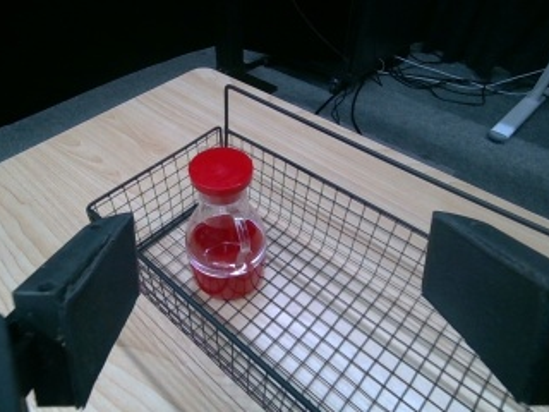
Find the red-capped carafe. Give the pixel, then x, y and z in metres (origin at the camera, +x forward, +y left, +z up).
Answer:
(225,225), at (0.258, 0.034, -0.014)

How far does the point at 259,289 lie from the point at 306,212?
0.102 metres

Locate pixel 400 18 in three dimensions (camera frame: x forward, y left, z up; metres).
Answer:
(1.756, -0.575, 0.864)

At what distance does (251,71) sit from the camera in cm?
190.8

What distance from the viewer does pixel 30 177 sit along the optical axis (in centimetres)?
39.9

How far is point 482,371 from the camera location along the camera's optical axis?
0.922ft

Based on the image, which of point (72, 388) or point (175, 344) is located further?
point (175, 344)

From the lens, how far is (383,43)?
175.0 centimetres

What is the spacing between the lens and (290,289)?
0.320 meters

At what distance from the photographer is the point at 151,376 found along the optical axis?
263mm

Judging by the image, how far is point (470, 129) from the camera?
1.582 meters

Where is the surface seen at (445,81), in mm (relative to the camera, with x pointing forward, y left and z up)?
(1845, -811, 595)

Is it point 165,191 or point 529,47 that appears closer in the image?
point 165,191

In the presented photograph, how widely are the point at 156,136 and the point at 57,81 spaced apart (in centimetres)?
121.9

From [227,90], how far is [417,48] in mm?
2072

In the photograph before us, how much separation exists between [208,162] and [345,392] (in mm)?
186

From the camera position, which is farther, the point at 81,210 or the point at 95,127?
the point at 95,127

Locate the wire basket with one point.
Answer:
(361, 318)

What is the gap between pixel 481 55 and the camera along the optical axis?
74.16 inches
